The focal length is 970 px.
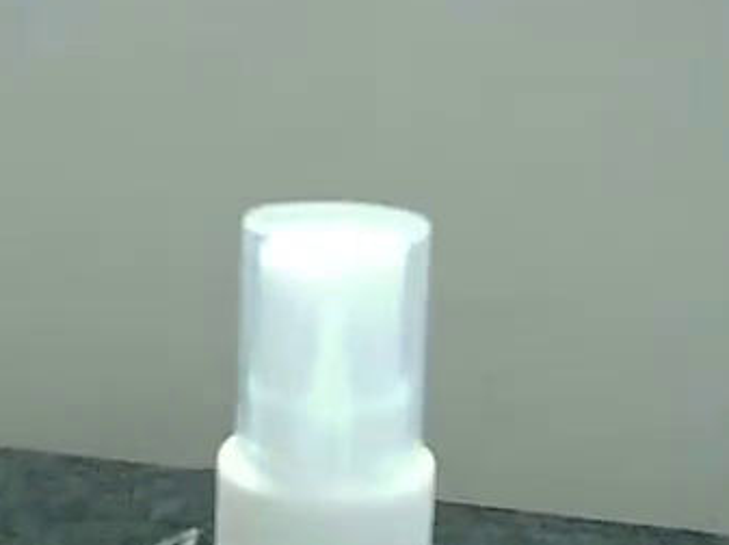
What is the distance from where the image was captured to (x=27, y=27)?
30.5cm

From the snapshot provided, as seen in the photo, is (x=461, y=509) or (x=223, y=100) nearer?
(x=223, y=100)

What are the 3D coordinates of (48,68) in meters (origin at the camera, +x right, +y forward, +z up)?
(-0.099, 0.308, 0.064)

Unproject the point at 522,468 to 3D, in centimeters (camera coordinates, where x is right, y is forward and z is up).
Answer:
(5.5, 33.8, -6.8)

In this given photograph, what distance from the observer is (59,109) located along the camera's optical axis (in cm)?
31.2

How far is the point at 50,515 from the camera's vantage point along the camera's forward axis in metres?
0.313

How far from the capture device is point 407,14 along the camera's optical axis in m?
0.295

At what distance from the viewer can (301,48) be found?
0.300 meters

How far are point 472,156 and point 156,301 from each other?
116 mm

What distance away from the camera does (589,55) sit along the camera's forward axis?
294 mm

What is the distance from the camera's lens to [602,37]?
11.51 inches

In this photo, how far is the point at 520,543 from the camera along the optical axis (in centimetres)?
32.1

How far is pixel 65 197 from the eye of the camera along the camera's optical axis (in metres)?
0.322

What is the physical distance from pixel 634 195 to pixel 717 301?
44 millimetres

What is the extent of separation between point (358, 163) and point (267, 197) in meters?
0.031

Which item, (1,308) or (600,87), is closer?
(600,87)

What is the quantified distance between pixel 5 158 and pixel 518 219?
0.167m

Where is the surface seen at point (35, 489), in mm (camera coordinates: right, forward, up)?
(-114, 326, -75)

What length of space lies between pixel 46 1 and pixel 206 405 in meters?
0.141
